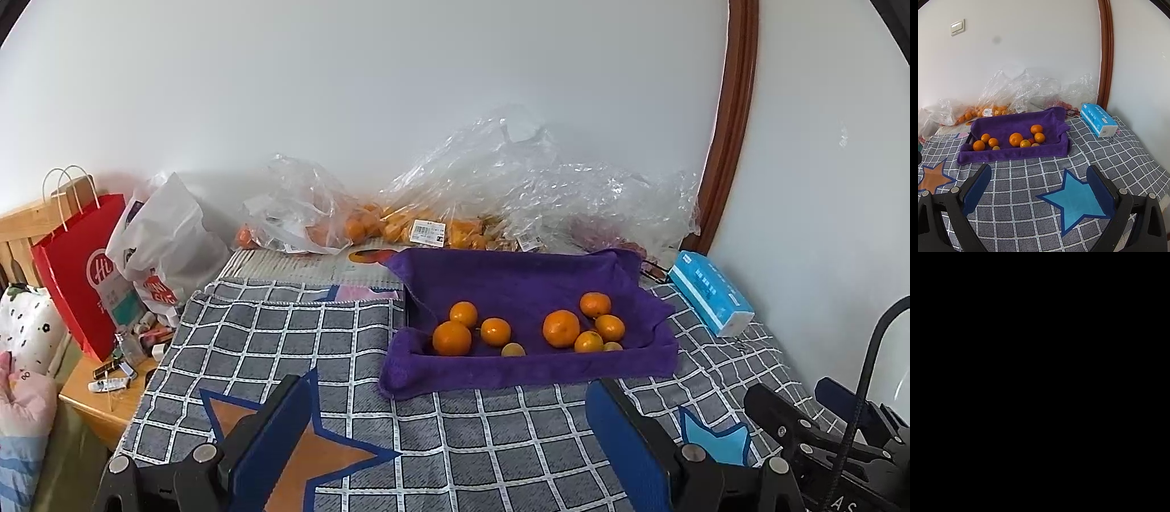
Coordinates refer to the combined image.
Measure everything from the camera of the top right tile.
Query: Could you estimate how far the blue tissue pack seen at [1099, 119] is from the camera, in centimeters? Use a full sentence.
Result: Seen from the camera, the blue tissue pack seen at [1099, 119] lies at a depth of 38.7 centimeters.
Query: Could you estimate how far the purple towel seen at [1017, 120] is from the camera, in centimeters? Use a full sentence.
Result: Seen from the camera, the purple towel seen at [1017, 120] lies at a depth of 48.1 centimeters.
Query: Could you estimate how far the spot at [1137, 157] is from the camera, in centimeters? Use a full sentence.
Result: Seen from the camera, the spot at [1137, 157] lies at a depth of 29.5 centimeters.
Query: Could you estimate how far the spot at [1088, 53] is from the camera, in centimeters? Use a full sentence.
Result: Seen from the camera, the spot at [1088, 53] lies at a depth of 54.3 centimeters.
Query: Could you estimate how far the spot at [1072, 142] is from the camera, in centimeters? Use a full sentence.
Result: Seen from the camera, the spot at [1072, 142] lies at a depth of 37.1 centimeters.
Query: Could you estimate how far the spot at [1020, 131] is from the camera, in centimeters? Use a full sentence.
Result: Seen from the camera, the spot at [1020, 131] lies at a depth of 42.7 centimeters.
